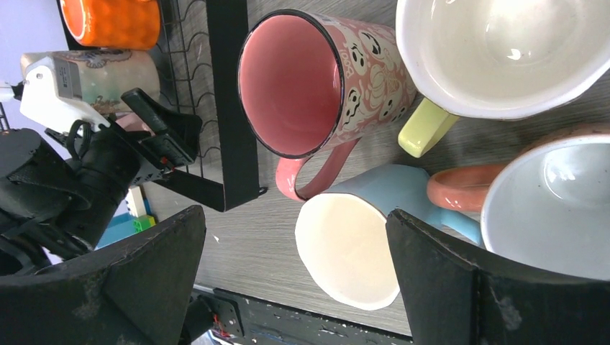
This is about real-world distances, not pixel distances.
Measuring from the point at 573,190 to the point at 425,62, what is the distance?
0.149 meters

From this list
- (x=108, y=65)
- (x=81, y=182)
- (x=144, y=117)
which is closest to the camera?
(x=81, y=182)

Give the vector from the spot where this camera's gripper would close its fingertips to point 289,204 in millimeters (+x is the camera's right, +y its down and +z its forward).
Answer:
(-11, 17, 237)

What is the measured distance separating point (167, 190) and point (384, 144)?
1.497 ft

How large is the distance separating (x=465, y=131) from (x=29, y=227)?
13.92 inches

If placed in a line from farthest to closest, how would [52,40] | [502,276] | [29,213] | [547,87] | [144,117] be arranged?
[52,40]
[144,117]
[29,213]
[547,87]
[502,276]

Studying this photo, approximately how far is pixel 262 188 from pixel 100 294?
1.080 feet

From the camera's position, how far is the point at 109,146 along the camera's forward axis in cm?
32.2

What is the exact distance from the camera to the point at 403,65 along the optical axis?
0.713 feet

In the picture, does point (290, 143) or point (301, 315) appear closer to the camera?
point (290, 143)

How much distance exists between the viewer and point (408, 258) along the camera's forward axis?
119mm

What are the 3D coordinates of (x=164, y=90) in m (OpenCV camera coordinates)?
(-0.219, -0.138, 0.496)

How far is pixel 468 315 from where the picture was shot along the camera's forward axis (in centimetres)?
7.7

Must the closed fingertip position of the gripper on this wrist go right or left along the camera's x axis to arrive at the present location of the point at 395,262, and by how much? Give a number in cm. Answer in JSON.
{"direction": "right", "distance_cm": 4.4}

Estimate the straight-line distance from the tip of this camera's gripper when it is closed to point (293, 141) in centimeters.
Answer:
7.6

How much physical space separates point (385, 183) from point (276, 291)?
1.029 ft

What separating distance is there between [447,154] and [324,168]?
100 millimetres

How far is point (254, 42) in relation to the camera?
195 millimetres

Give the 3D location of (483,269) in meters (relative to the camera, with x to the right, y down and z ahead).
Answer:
(0.044, 0.022, 0.074)

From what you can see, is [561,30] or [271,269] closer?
[561,30]

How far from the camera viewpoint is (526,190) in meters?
0.193

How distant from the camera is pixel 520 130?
215mm

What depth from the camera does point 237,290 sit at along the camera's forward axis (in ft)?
1.743

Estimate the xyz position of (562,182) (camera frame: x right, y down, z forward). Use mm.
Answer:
(174, 4, 205)

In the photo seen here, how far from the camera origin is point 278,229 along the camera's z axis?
414 millimetres

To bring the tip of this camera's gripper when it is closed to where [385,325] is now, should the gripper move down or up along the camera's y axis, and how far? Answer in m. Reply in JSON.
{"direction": "down", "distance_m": 0.147}

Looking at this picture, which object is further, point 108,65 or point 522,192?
point 108,65
